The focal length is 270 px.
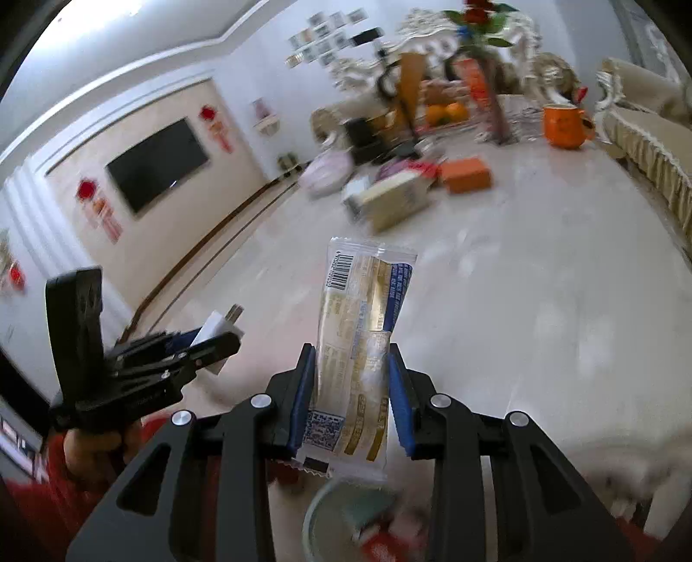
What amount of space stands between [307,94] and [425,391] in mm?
3475

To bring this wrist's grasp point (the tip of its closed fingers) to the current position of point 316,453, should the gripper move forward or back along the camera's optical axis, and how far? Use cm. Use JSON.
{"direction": "back", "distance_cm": 3.7}

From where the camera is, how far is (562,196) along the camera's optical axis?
0.778 ft

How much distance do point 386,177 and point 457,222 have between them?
0.179 meters

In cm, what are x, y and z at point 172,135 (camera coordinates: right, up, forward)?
(-205.4, 168.6, 216.2)

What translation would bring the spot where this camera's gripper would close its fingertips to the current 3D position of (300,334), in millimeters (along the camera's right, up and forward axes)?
(-50, -13, 118)

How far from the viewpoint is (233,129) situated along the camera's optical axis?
2869 millimetres

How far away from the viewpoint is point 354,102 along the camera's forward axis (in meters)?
1.577

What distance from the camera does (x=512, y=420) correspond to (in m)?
0.063

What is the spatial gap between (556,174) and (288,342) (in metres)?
0.419

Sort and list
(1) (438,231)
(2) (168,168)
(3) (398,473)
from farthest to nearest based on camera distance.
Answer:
1. (2) (168,168)
2. (1) (438,231)
3. (3) (398,473)

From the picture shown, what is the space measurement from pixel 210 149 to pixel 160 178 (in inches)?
30.68

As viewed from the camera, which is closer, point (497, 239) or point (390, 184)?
point (497, 239)

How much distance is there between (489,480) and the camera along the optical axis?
87 mm

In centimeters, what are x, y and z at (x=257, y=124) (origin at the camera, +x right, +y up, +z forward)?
(-125.4, 211.7, 292.3)

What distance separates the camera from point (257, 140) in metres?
3.105

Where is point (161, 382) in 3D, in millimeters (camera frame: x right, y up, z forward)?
(-113, -59, 119)

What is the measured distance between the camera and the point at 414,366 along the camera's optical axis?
0.174 meters

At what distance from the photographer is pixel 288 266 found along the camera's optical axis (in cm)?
36.6

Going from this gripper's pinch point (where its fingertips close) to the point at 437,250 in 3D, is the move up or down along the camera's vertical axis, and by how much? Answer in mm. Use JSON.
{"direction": "up", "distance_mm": 70}

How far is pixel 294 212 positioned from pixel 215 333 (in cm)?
42.0

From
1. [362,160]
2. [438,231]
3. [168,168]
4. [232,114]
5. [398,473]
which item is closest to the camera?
[398,473]

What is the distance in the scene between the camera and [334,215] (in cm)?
44.6

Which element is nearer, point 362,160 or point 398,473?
point 398,473

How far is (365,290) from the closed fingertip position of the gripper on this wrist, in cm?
3.3

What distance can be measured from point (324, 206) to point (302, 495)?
468mm

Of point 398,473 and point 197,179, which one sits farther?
point 197,179
